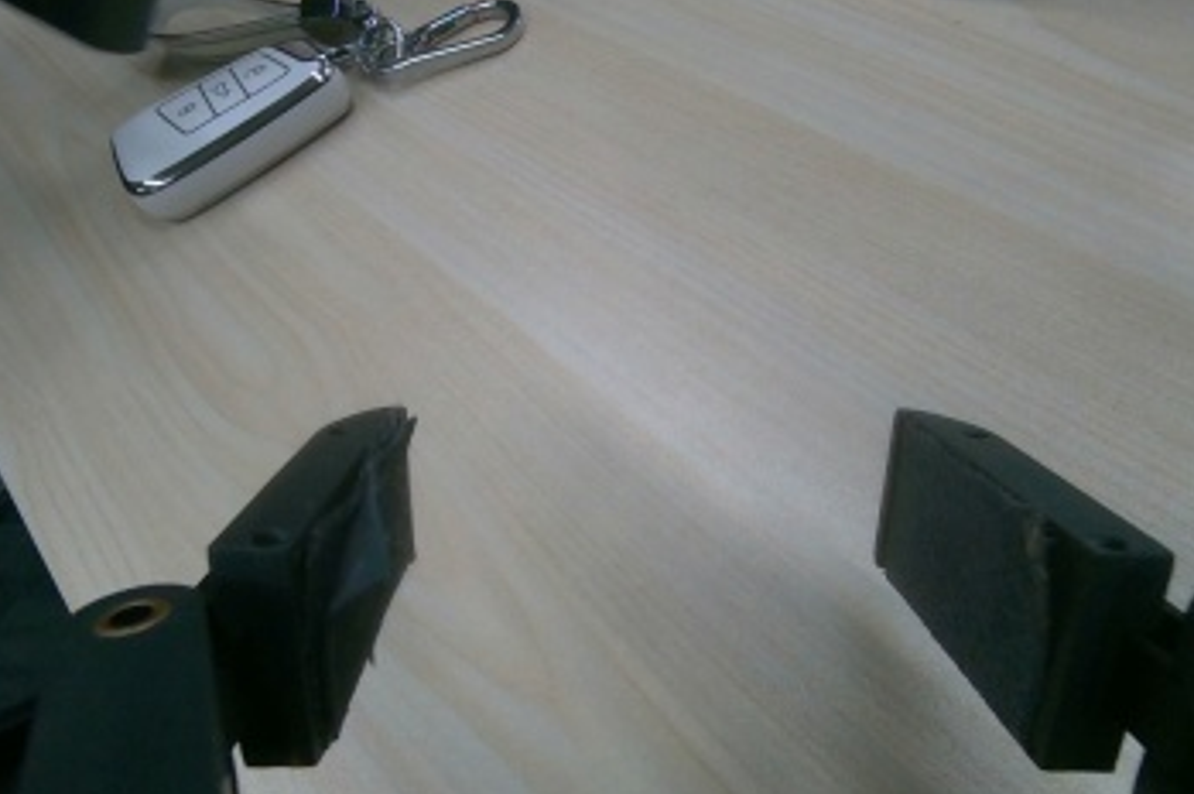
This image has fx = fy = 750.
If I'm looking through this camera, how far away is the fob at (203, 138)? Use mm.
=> About 201 millimetres from the camera.
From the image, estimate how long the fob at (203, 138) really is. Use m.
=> It's about 0.065 metres long.
